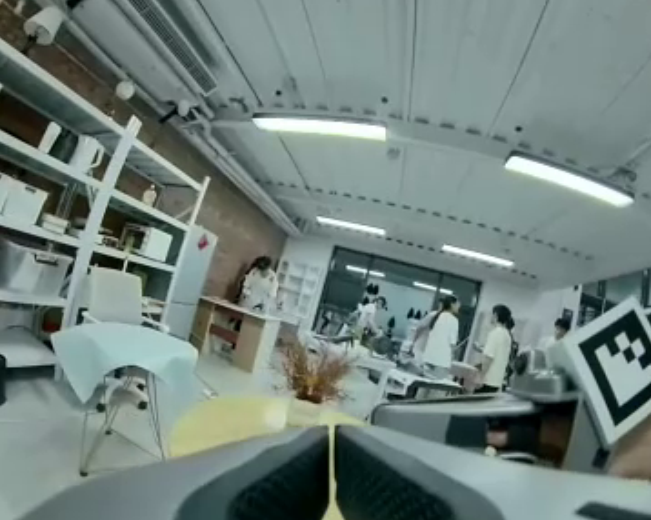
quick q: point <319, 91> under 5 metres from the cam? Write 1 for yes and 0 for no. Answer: 1
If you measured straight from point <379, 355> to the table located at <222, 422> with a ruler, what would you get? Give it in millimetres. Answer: 1600 millimetres
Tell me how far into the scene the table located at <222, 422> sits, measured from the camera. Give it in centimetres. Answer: 56.4 centimetres
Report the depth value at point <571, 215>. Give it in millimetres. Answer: 2589 millimetres
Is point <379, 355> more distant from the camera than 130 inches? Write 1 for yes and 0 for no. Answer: 0
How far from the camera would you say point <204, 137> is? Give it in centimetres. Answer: 285.8 centimetres
